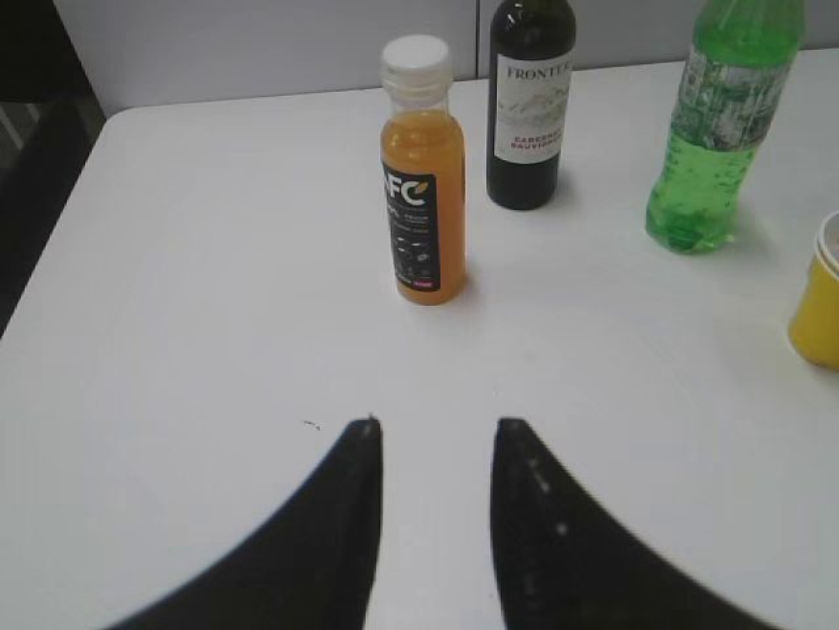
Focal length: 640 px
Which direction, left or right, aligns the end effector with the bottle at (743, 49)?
Right, judging by the image.

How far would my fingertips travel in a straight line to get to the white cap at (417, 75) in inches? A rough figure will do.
I estimate 11 inches.

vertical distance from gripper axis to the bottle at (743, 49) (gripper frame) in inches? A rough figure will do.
I'd say 3 inches up.

